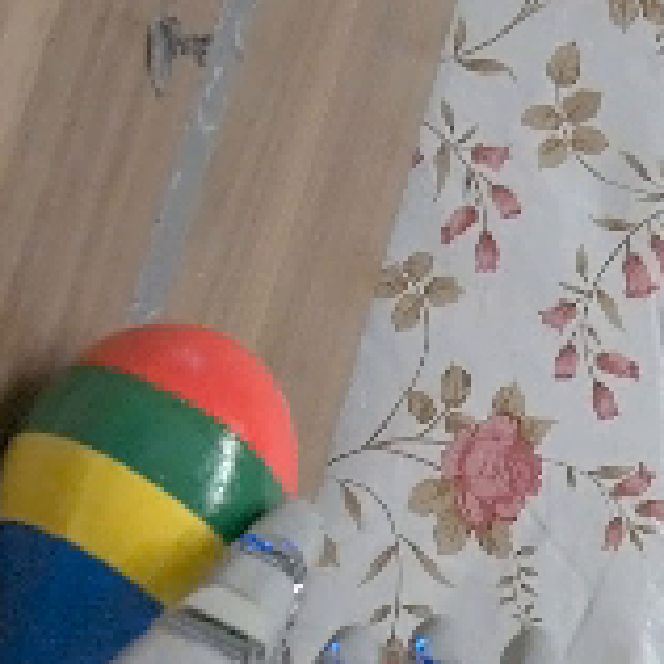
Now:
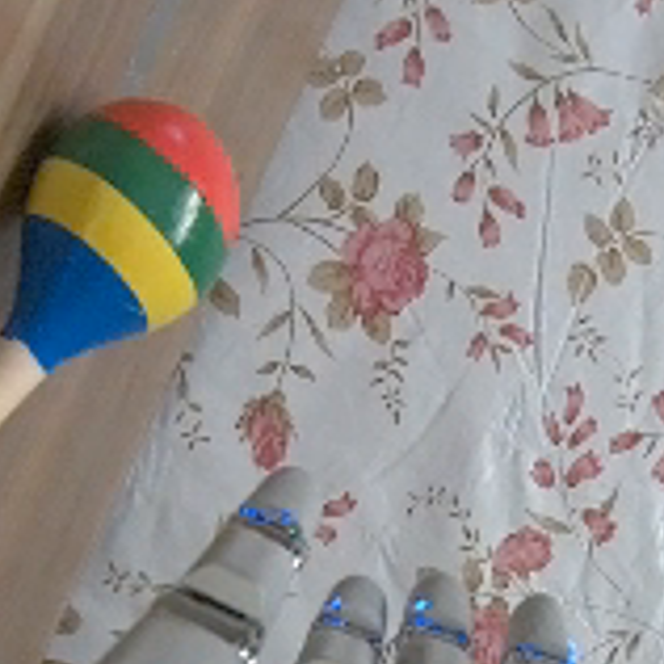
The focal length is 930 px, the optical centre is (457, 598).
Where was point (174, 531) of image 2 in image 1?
out of view
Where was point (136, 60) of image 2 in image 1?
[145, 291]
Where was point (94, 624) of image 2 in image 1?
out of view
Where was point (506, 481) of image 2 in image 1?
out of view
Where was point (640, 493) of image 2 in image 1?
out of view
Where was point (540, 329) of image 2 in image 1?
out of view
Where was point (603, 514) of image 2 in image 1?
out of view
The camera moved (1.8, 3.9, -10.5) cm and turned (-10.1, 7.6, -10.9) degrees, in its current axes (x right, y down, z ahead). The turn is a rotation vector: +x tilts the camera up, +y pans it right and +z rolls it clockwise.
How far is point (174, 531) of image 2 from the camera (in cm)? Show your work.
In image 1: out of view, so can't triangulate
Estimated depth ≈ 58.9 cm
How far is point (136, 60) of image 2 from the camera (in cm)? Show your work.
In image 1: (145, 291)
Lens distortion: small, but non-square pixels can throw off triangulation
Estimated depth ≈ 31.3 cm
